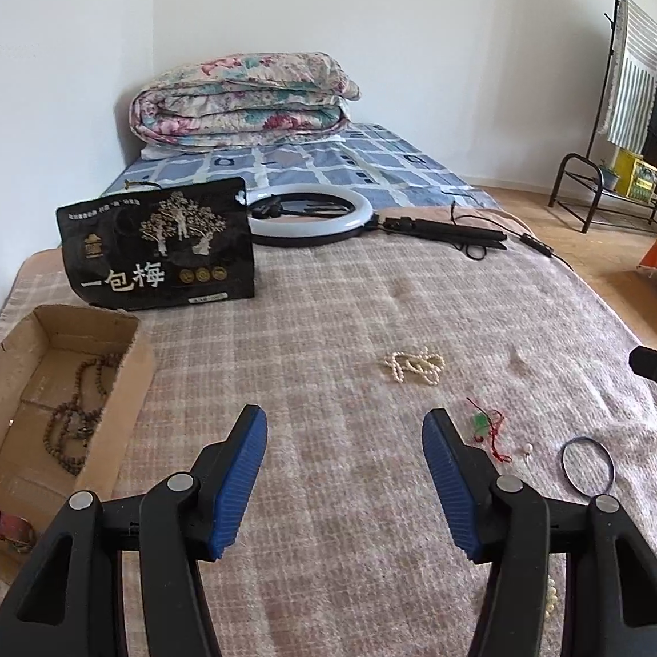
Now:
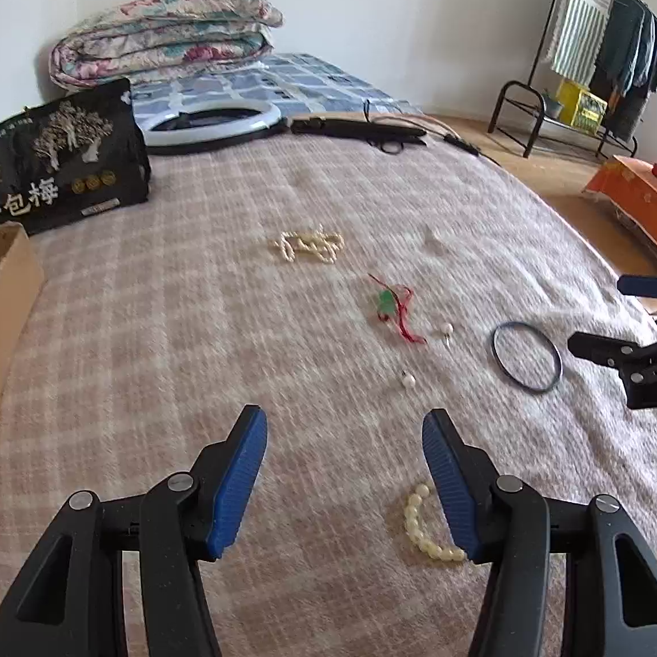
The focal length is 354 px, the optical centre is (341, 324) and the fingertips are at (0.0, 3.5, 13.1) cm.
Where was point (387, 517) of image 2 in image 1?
[474, 600]
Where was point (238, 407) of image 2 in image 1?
[364, 515]
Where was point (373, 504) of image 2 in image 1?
[465, 591]
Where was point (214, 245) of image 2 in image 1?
[330, 360]
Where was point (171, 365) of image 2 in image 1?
[302, 476]
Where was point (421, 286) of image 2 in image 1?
[509, 408]
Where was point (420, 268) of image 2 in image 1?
[508, 390]
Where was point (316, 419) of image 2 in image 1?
[425, 526]
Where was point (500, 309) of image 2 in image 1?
[570, 426]
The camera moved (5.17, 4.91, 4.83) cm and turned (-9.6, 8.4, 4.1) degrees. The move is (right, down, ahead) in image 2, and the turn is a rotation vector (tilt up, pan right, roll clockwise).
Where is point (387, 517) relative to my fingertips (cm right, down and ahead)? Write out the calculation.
Match in image 1: (474, 600)
Lens distortion: too large to triangulate
Estimated depth ≈ 17.5 cm
Right of the camera ≈ 2.6 cm
Down from the camera ≈ 10.8 cm
From the fingertips = (right, down, depth) − fingertips = (2.6, 10.8, 17.5) − (0.0, 3.5, 13.1) = (2.6, 7.3, 4.4) cm
Between the fingers? no
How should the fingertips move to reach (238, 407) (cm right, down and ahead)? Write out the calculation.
Match in image 1: (364, 515)
Lens distortion: too large to triangulate
Estimated depth ≈ 20.5 cm
Right of the camera ≈ -6.3 cm
Down from the camera ≈ 5.0 cm
From the fingertips = (right, down, depth) − fingertips = (-6.3, 5.0, 20.5) − (0.0, 3.5, 13.1) = (-6.3, 1.5, 7.4) cm
Between the fingers? no
